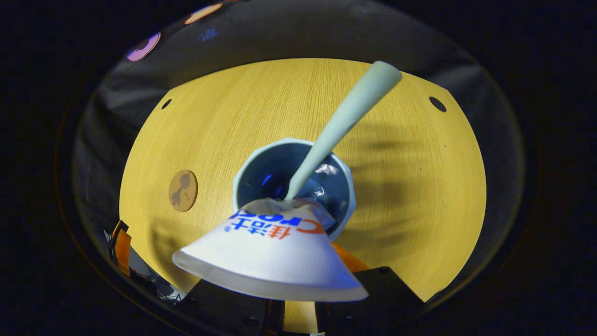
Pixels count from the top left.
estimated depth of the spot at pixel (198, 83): 14 in
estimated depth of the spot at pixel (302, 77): 10 in
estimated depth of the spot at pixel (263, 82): 11 in
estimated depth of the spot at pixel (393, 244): 6 in
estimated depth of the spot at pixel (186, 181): 8 in
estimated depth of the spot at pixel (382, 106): 9 in
